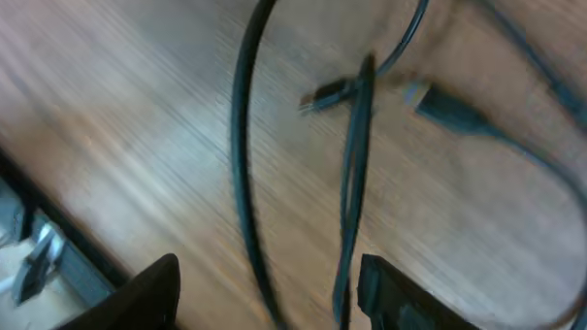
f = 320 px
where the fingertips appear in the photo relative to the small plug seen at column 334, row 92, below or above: below
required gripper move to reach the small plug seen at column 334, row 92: right 32mm / up 30mm / forward 101mm
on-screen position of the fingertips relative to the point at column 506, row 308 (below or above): above
